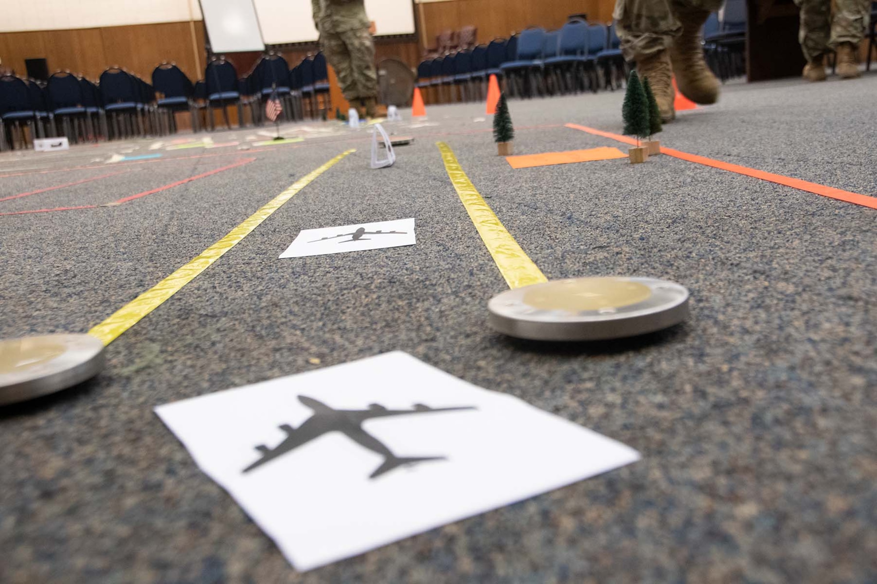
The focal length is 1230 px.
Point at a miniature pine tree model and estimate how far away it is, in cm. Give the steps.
Location: (636, 116)
Edges: (633, 71), (638, 161)
Span in the image = sqrt((638 - 633)^2 + (161 - 71)^2) = 90 px
True span: about 19.0 cm
Depth = focal length * true span / span in the image = 1230 * 19.0 / 90 = 259.7 cm
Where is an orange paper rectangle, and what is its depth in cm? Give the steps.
Location: (564, 157)
Edges: (508, 162), (626, 154)
Span in the image = sqrt((626 - 508)^2 + (162 - 154)^2) = 118 px
True span: about 26.5 cm
Depth = focal length * true span / span in the image = 1230 * 26.5 / 118 = 276.2 cm
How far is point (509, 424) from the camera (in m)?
1.370
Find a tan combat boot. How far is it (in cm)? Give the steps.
Location: (693, 59)
Edges: (686, 8), (699, 102)
Span in the image = sqrt((699 - 686)^2 + (102 - 8)^2) = 95 px
True span: about 25.5 cm
Depth = focal length * true span / span in the image = 1230 * 25.5 / 95 = 330.2 cm
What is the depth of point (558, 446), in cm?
134.2
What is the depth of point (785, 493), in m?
1.281
